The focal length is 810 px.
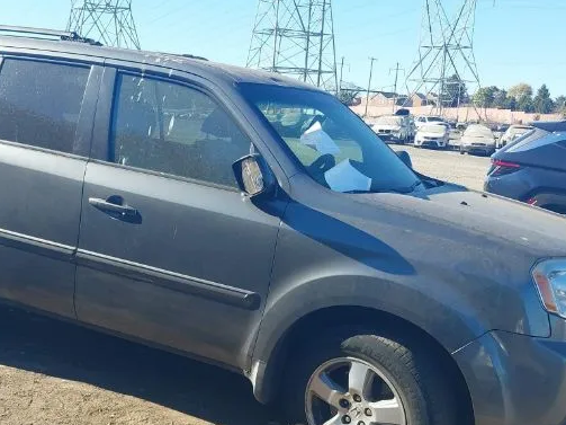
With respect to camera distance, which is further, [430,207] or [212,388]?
[212,388]

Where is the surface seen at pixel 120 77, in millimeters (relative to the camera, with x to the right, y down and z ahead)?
(-899, -748, 4487)

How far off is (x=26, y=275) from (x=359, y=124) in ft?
7.32

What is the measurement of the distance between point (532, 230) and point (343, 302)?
3.24 feet

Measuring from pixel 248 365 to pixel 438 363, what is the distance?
942 millimetres

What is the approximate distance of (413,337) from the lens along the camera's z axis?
367 cm

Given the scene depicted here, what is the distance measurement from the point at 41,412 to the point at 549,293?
2642 millimetres

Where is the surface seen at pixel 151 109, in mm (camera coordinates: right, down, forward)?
(-715, -555, 4387)

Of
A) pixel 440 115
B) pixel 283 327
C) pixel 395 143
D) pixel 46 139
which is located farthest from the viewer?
pixel 440 115

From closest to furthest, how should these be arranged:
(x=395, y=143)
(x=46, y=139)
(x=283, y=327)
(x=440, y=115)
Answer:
1. (x=283, y=327)
2. (x=46, y=139)
3. (x=395, y=143)
4. (x=440, y=115)

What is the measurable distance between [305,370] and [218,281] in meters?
0.61

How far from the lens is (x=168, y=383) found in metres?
4.88

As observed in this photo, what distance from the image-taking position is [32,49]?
189 inches

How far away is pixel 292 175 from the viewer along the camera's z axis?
4016mm

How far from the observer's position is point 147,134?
4358 millimetres

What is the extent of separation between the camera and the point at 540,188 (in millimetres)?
8731

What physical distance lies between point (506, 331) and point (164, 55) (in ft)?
7.99

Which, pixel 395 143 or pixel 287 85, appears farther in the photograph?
pixel 395 143

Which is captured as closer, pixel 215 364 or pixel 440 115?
pixel 215 364

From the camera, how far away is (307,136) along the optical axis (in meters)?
4.45

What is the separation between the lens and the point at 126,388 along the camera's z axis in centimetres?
473

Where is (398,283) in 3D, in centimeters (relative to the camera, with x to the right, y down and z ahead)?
(51, 31, 361)

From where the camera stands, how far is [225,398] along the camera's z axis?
188 inches
